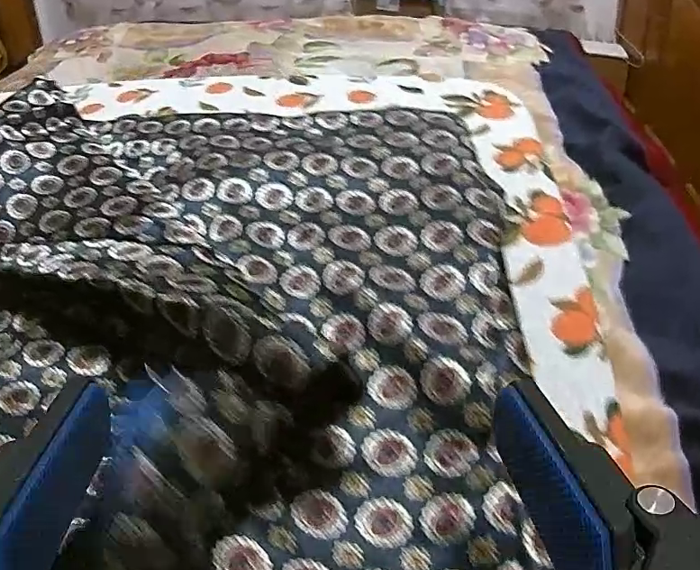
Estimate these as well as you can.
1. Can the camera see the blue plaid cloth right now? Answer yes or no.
No
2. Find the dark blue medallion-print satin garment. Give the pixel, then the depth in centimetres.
(270, 237), 27.2 cm
